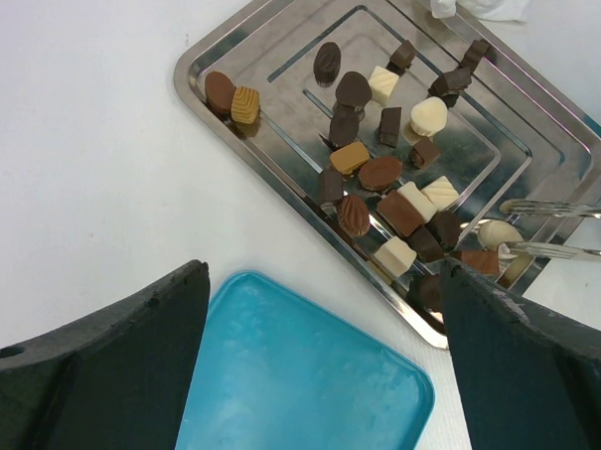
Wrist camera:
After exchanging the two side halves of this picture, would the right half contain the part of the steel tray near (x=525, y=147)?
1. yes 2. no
2
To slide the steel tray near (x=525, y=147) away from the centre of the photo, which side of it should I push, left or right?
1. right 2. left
2
